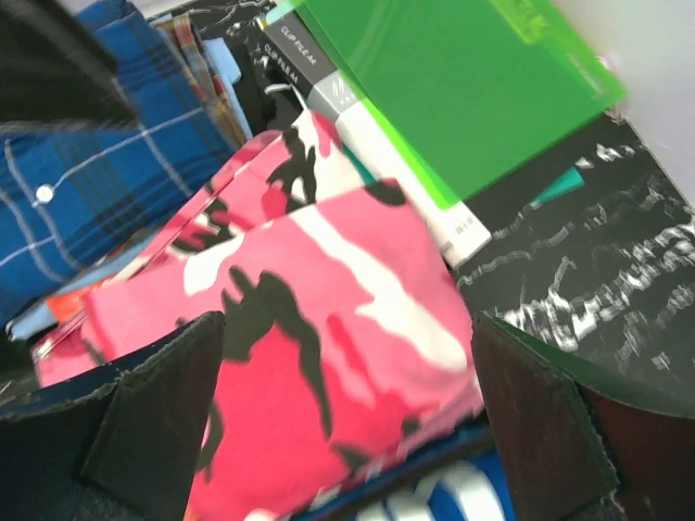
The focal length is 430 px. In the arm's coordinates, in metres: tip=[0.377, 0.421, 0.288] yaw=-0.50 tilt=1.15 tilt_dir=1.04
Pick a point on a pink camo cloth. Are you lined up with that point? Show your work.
Pink camo cloth: pixel (345, 371)
Where the gripper would land if it went straight down: (334, 355)
Gap right in the image ~ 0.008 m
Gap up in the image ~ -0.013 m
Image right, in the arm's axes = (cos(yaw), sin(yaw)) = (cos(-0.50), sin(-0.50)) = (0.878, -0.479)
Image up, in the arm's axes = (-sin(yaw), cos(yaw)) = (0.479, 0.878)
Move = gap right * image right + gap up * image up = 0.008 * (0.878, -0.479) + (-0.013) * (0.479, 0.878) = (0.001, -0.015) m
Goal = tip + move = (0.377, 0.421) + (0.001, -0.015) = (0.378, 0.406) m
Distance to move = sqrt(0.001**2 + (-0.015)**2) = 0.015 m
Lined up (within 0.02 m)? 0.015 < 0.02, so yes
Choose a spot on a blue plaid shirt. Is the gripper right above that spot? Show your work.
Blue plaid shirt: pixel (80, 189)
Where the gripper would land if it went straight down: (334, 355)
Gap right in the image ~ -0.204 m
Gap up in the image ~ 0.130 m
Image right, in the arm's axes = (cos(yaw), sin(yaw)) = (cos(-0.50), sin(-0.50)) = (0.878, -0.479)
Image up, in the arm's axes = (-sin(yaw), cos(yaw)) = (0.479, 0.878)
Move = gap right * image right + gap up * image up = -0.204 * (0.878, -0.479) + 0.130 * (0.479, 0.878) = (-0.117, 0.212) m
Goal = tip + move = (0.377, 0.421) + (-0.117, 0.212) = (0.260, 0.633) m
Distance to move = sqrt((-0.117)**2 + 0.212**2) = 0.242 m
Lined up (within 0.02 m)? 0.242 >= 0.02, so no
